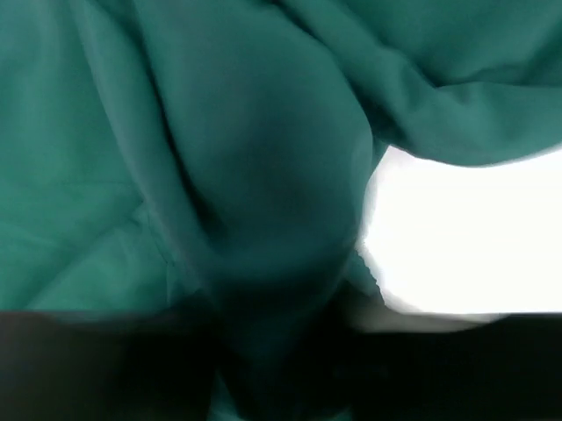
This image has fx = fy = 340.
What's the as-the-crow-flies distance from the surface at (204, 71) to the surface at (404, 274)?
About 17.1 cm apart.

Estimate the camera's range to the surface at (467, 254).
Roughly 21.6 cm from the viewpoint.

How far is the surface at (213, 384) from me, looking through this camera?
9.7 cm, roughly.

In three-dimensional space, how far apart are the surface at (489, 100) and the surface at (213, 384)?
approx 14.5 cm

What is the direct line distance between the surface at (201, 112) and the surface at (486, 68)?
Looks like 13.7 cm.

